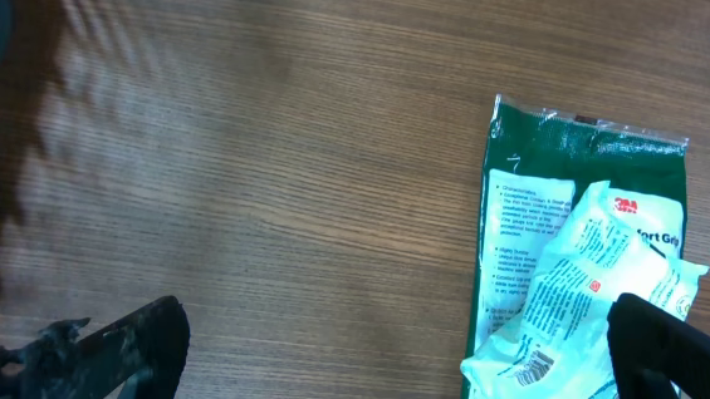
(1) Lateral shift needed to align the end effector with the green packet?
A. 3.8 in to the left
B. 3.8 in to the right
Solution: B. 3.8 in to the right
(2) Along the tool's pointing axis, how far past the tip is the green packet?
A. 11.0 in
B. 6.3 in
C. 3.6 in
Solution: B. 6.3 in
